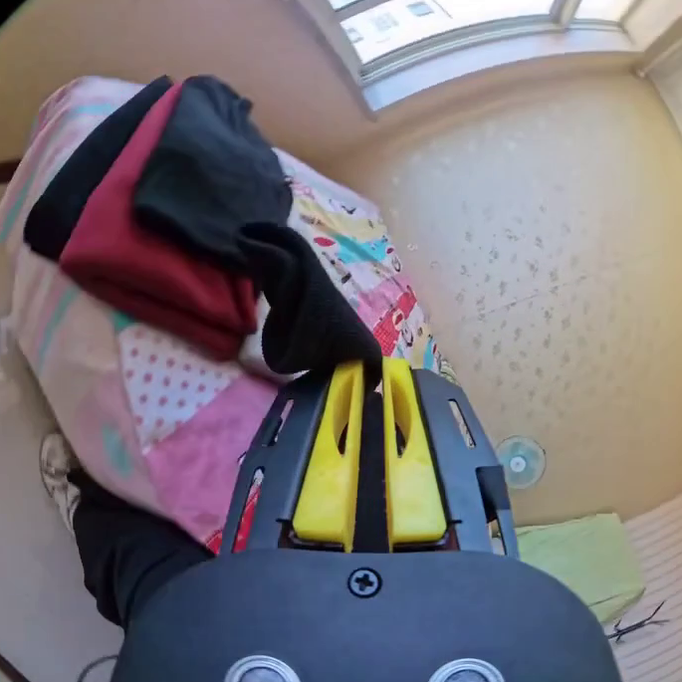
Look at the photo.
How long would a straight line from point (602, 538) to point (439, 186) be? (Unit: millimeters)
Best guess: 3272mm.
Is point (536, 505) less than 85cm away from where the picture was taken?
No.
